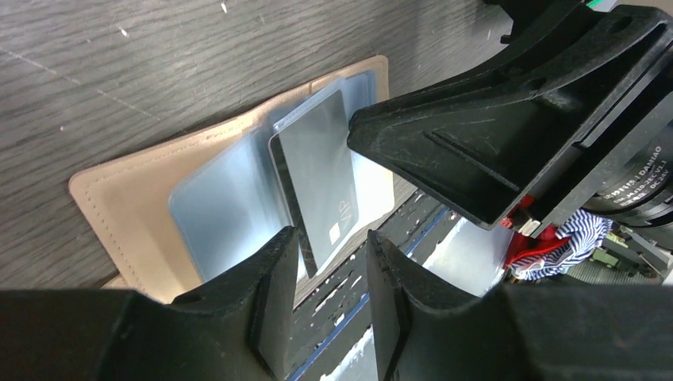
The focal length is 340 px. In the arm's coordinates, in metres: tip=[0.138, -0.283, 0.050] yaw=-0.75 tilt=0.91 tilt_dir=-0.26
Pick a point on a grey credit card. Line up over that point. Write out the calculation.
Grey credit card: pixel (309, 150)
Where the gripper would land: (274, 205)
Gap right in the image ≈ 0.018 m
Gap up in the image ≈ 0.026 m
Image right, in the arm's axes = (cos(yaw), sin(yaw)) = (cos(-0.75), sin(-0.75)) = (0.732, -0.682)
Image up, in the arm's axes = (-sin(yaw), cos(yaw)) = (0.682, 0.732)
Move = gap right · image right + gap up · image up = 0.018 · (0.732, -0.682) + 0.026 · (0.682, 0.732) = (0.031, 0.007) m
Goal = tip + move = (0.138, -0.283) + (0.031, 0.007) = (0.169, -0.276) m
Length of the move = √(0.031² + 0.007²) = 0.032 m
Lined up before the move (within 0.02 m)? 0.032 ≥ 0.02, so no
